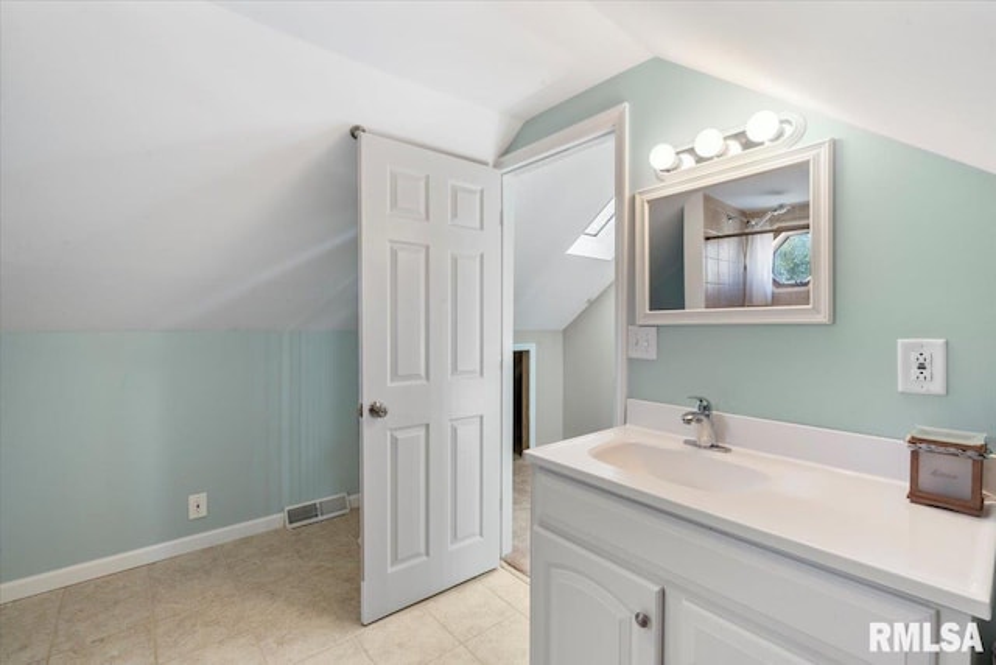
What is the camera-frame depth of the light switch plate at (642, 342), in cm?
157.3
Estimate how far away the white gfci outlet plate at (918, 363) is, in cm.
101.0
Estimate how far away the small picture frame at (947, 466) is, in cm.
87.9
